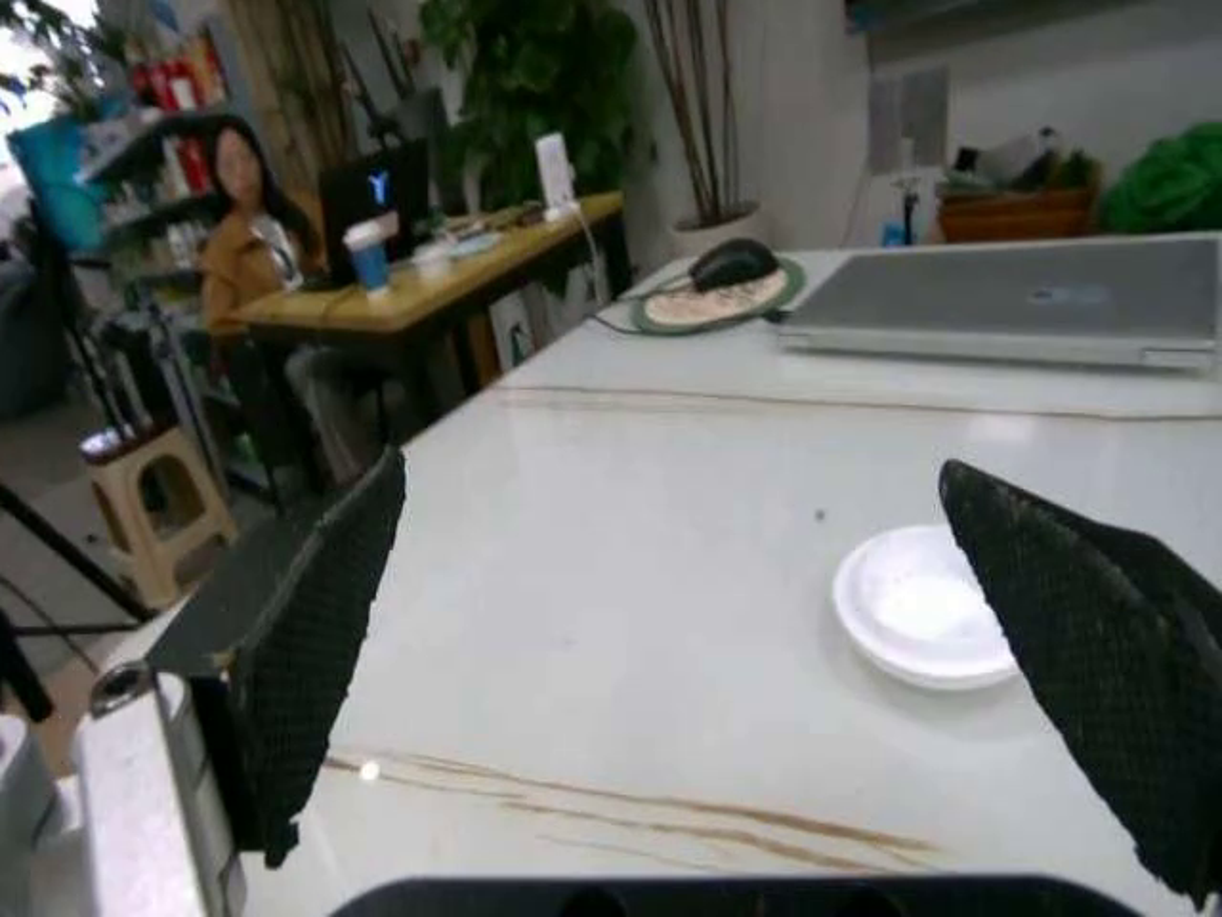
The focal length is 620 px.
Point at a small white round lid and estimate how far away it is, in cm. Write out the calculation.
Location: (925, 608)
Opposite edges: (875, 536), (952, 691)
Size in the image = sqrt((952 - 875)^2 + (691 - 536)^2) = 173 px
Physical size ≈ 8.4 cm
Depth = focal length * physical size / size in the image = 620 * 8.4 / 173 = 30.1 cm
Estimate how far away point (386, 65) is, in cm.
319.8
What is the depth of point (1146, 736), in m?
0.077
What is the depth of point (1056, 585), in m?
0.091
